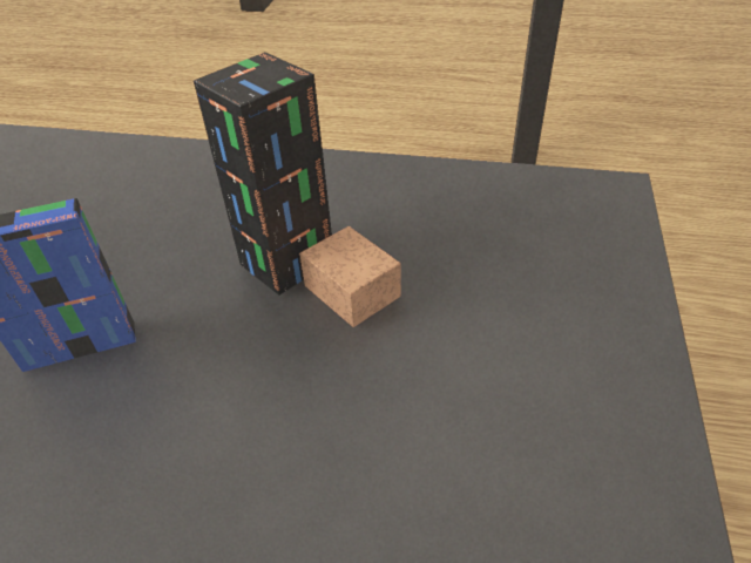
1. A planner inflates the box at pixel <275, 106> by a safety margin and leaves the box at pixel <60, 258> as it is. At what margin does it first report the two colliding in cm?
10
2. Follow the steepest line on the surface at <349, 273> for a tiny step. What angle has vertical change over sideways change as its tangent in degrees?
0
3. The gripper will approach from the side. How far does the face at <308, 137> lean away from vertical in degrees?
0
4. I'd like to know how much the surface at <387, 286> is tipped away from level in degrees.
90
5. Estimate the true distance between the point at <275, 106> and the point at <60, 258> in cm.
18
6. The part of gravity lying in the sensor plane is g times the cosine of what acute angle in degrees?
44
